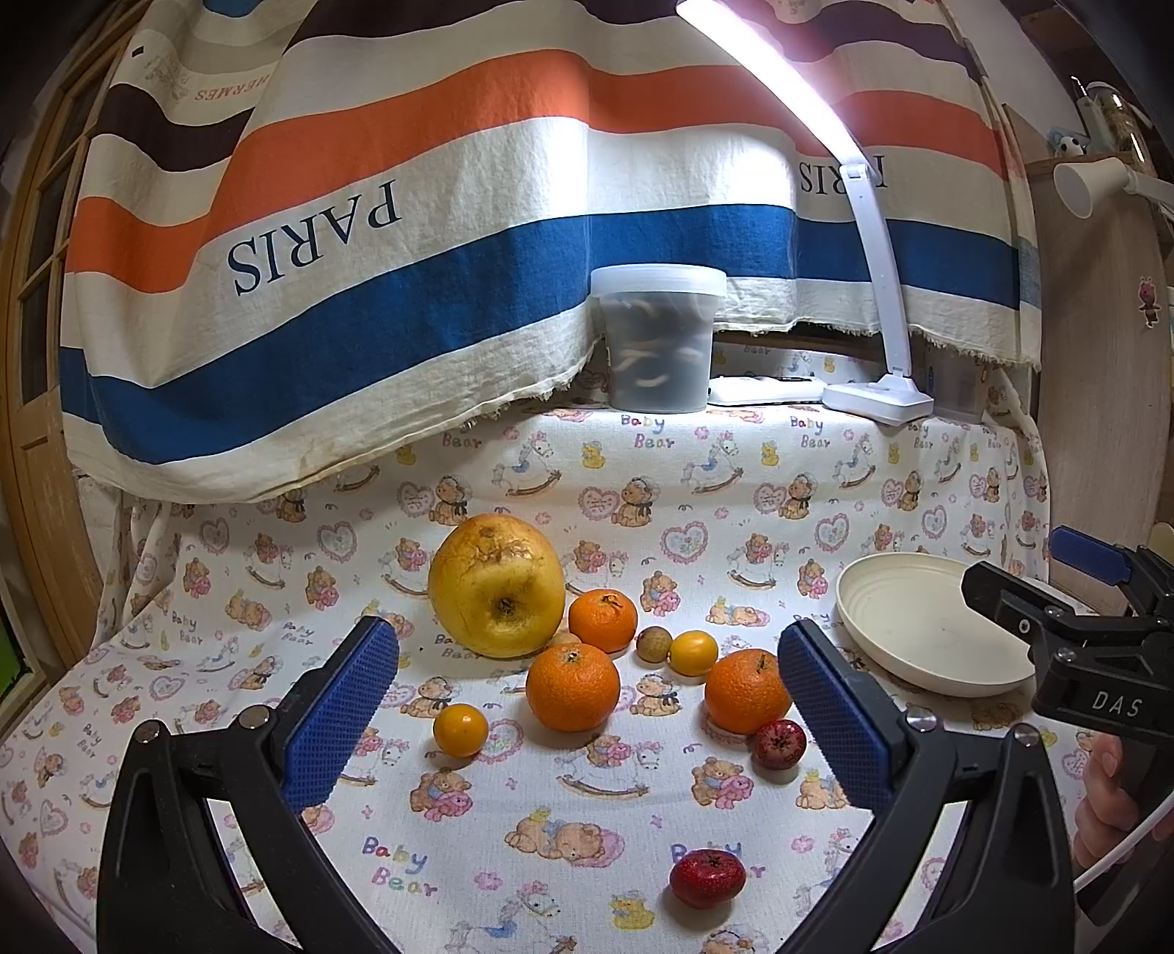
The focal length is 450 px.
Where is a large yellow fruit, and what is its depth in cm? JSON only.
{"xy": [495, 577], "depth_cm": 24.4}
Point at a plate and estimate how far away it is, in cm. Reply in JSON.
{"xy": [902, 604], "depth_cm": 29.3}
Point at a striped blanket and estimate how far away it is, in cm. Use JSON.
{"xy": [344, 223], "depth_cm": 22.1}
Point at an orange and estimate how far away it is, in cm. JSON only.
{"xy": [572, 684], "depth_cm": 20.7}
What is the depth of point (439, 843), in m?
0.142
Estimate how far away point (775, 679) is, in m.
0.199
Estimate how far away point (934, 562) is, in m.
0.321
